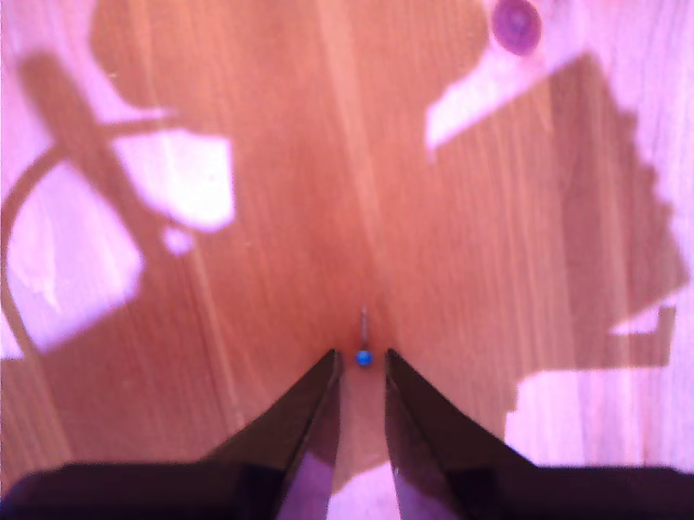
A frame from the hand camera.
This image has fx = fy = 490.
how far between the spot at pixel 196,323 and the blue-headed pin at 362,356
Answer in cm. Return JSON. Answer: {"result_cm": 4}
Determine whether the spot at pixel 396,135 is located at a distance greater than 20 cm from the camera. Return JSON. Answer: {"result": false}
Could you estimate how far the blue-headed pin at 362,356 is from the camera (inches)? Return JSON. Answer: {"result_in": 5}
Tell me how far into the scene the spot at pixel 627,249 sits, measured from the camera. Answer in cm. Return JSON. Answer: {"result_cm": 13}
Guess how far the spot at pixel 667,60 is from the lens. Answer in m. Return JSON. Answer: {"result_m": 0.12}
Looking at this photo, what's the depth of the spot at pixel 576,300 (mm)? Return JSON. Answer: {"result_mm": 133}
